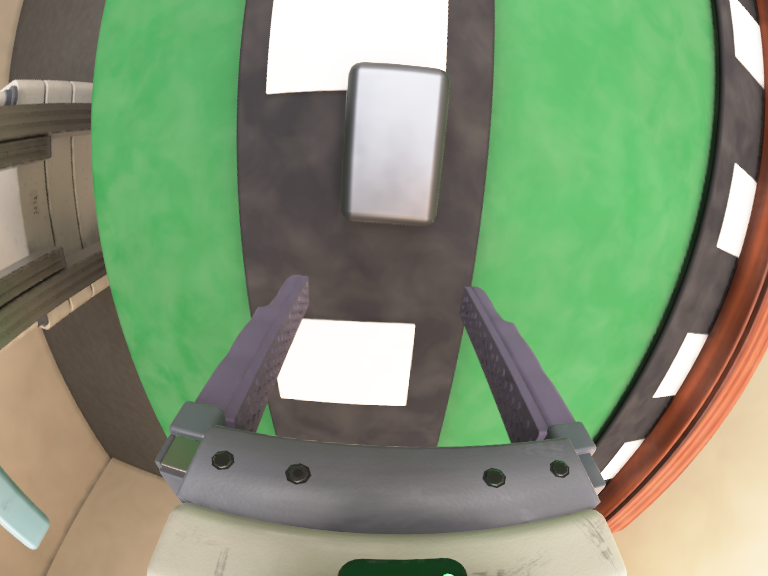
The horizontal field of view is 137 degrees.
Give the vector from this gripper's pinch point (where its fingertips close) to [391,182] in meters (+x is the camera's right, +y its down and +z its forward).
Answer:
(0.003, -0.065, 0.013)

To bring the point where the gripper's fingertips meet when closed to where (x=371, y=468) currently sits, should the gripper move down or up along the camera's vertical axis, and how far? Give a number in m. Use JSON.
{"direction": "down", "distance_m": 0.030}

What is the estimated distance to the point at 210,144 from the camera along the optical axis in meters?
0.21

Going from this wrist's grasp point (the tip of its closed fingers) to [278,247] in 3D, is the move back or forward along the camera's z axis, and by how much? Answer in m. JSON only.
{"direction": "forward", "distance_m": 0.061}

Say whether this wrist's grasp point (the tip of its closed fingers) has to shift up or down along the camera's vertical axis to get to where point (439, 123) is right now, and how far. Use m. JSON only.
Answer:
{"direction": "up", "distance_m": 0.098}

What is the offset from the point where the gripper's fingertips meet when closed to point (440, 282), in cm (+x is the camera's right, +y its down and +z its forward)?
(4.2, -0.8, 7.2)

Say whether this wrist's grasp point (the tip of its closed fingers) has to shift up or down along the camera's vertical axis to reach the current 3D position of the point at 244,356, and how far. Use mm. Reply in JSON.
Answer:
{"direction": "down", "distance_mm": 18}

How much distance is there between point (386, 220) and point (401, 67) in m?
0.09

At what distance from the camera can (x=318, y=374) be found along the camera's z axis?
27.3cm

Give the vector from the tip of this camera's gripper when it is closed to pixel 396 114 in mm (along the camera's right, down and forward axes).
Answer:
(6, -101, -5)

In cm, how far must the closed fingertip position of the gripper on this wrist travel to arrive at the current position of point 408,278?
7.4

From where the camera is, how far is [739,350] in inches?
8.23

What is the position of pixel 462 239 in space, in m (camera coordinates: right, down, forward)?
(0.057, -0.035, 0.226)

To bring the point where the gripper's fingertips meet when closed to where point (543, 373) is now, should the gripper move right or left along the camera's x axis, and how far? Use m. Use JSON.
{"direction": "right", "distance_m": 0.054}

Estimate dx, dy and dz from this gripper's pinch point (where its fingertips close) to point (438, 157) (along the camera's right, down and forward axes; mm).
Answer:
(31, -80, 7)

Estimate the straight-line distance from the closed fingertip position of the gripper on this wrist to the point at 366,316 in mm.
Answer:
87

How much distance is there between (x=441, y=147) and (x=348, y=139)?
0.177 ft

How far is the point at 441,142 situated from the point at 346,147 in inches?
2.17

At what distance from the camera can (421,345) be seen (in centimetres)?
26.3

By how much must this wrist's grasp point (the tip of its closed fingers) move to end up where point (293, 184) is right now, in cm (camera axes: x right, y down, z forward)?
(-6.4, -7.6, 4.2)
